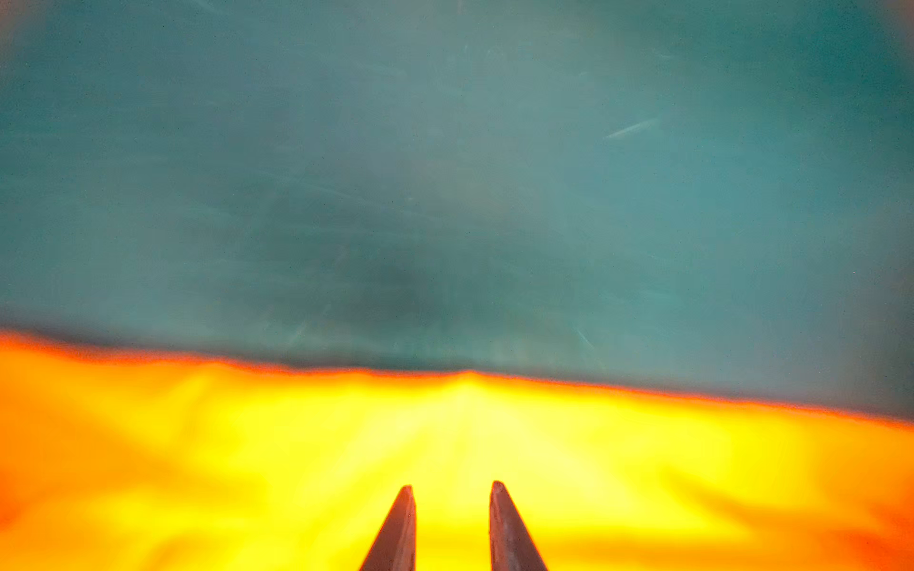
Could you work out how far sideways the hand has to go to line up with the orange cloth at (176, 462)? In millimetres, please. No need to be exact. Left by 114 millimetres.
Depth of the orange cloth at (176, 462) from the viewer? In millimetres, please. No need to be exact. Approx. 132 millimetres.
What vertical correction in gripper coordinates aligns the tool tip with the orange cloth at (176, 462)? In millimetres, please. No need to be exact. Down by 28 millimetres.
